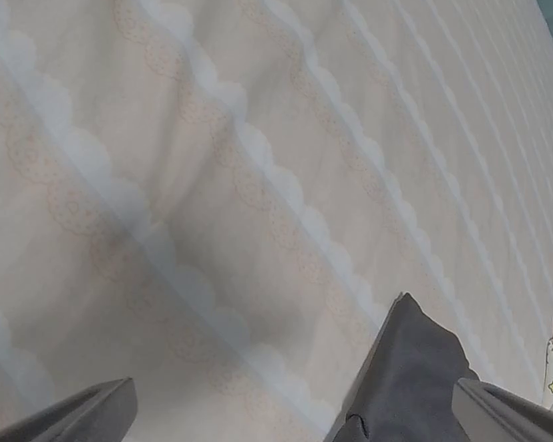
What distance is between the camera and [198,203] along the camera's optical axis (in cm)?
16.2

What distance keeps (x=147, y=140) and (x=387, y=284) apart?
0.588 ft

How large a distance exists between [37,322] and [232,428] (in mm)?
105

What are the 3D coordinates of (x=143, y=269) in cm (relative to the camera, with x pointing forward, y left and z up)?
(14.4, 5.8, -2.1)

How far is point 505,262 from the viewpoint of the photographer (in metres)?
0.36

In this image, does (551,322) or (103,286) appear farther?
(551,322)

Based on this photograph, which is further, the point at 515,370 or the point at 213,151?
the point at 515,370

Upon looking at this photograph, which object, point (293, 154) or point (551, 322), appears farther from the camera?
point (551, 322)

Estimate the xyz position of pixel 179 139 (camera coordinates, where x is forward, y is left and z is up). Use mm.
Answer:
(159, 46, 38)

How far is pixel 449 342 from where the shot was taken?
24.1 centimetres

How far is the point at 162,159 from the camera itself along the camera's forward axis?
0.503ft

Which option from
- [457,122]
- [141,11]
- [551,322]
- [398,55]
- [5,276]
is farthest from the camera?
[551,322]

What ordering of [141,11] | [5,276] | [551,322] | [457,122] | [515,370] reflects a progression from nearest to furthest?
[5,276] → [141,11] → [457,122] → [515,370] → [551,322]

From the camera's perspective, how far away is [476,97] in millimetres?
357

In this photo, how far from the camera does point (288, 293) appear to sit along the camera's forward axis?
0.19 meters

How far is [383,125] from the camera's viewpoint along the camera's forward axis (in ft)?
0.81

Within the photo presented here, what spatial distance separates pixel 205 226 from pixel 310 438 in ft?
0.46

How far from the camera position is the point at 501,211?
0.36m

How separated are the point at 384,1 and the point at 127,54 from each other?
0.783 ft

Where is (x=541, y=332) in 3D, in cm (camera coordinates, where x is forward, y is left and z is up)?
(43.3, -40.6, -17.2)

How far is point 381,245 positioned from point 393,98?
119mm

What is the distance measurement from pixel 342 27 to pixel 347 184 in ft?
0.40

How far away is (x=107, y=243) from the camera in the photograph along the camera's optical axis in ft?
0.45
